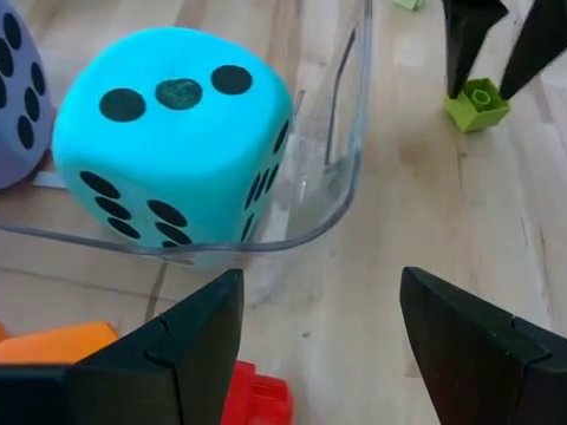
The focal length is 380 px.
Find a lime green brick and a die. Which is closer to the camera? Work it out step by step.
Lime green brick: at (478, 110), depth ≈ 27.6 cm
Die: at (174, 122), depth ≈ 14.1 cm
Compare the depths: 14.1 < 27.6
Answer: die
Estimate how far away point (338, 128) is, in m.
0.263
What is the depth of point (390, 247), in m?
0.226
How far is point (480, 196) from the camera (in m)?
0.255
